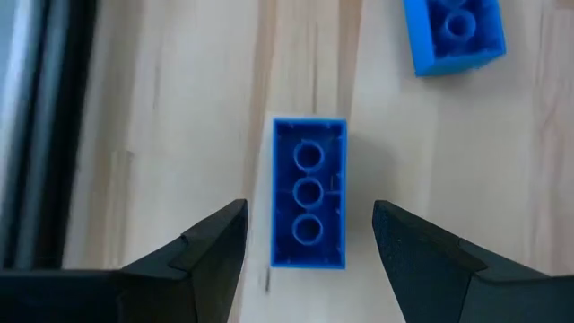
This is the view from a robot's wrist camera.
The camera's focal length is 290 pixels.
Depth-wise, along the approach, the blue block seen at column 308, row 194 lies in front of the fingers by 0.7 in.
